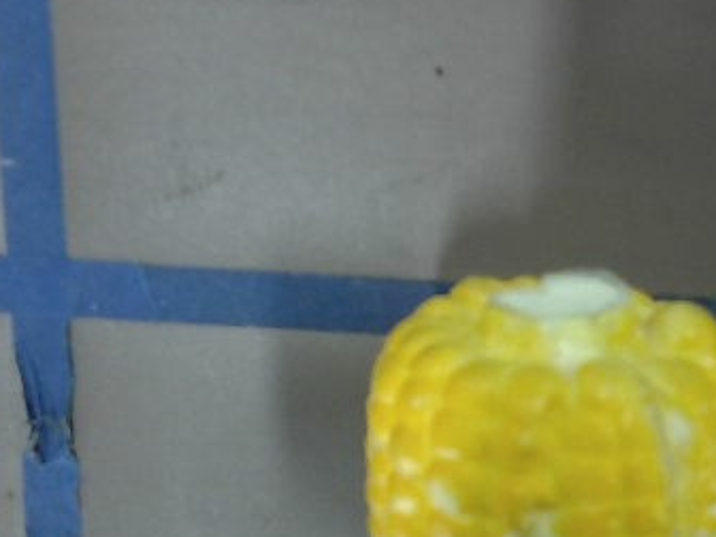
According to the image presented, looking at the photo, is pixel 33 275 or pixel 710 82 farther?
pixel 33 275

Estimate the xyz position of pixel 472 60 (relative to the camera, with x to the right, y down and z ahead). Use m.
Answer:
(0.020, -0.037, 0.177)

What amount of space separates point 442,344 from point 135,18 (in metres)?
0.087

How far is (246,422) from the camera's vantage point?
7.72 inches

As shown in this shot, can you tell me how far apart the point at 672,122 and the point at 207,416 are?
105 millimetres

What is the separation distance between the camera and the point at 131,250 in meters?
0.190

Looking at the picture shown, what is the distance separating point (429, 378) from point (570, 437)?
0.021 meters

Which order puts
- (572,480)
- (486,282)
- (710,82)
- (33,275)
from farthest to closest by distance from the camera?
(33,275) → (710,82) → (486,282) → (572,480)

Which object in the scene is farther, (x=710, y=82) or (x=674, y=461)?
(x=710, y=82)

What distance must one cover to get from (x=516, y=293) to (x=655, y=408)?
0.085ft

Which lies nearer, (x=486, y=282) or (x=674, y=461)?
(x=674, y=461)

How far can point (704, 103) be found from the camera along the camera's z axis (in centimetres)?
17.4

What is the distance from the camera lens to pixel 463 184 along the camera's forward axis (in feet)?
0.597

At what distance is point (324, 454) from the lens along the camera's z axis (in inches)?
7.74

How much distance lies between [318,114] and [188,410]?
63 mm

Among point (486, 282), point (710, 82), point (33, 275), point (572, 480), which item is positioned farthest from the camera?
point (33, 275)

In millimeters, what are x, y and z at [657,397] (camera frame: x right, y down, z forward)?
(40, 17, 127)

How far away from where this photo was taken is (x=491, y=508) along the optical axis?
12.4cm

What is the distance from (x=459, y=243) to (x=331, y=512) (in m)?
0.061

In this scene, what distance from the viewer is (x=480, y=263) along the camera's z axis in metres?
0.186

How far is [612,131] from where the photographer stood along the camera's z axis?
0.580 feet

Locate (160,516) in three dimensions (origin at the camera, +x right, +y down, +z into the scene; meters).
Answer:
(-0.039, 0.050, 0.203)

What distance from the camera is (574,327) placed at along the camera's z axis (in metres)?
0.133
